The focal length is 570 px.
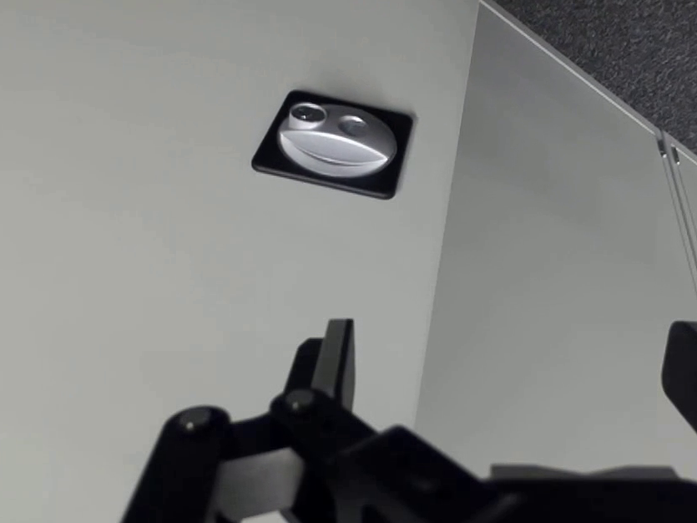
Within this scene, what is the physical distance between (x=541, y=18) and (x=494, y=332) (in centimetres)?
88.8

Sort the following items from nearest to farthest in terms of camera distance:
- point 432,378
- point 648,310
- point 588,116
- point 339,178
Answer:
point 339,178 → point 432,378 → point 648,310 → point 588,116

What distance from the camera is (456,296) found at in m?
0.678

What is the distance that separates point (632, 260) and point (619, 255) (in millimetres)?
32

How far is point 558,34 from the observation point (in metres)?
1.265

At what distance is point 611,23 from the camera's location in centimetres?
122.0

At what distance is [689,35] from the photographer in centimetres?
119.9

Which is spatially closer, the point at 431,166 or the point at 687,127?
the point at 431,166

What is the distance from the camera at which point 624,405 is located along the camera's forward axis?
71.7cm

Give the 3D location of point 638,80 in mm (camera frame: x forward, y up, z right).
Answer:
(1298, 425, 681)

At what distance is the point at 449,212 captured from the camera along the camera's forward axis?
0.761 metres

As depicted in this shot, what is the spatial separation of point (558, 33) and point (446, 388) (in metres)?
1.003

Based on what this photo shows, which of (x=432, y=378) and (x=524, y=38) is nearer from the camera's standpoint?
(x=432, y=378)

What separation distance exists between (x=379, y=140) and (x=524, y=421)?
0.401 m

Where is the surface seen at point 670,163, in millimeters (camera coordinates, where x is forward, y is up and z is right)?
(1291, 231, 758)

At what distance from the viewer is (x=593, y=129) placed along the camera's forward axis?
116.1 cm

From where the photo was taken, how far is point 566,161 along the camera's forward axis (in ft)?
3.324
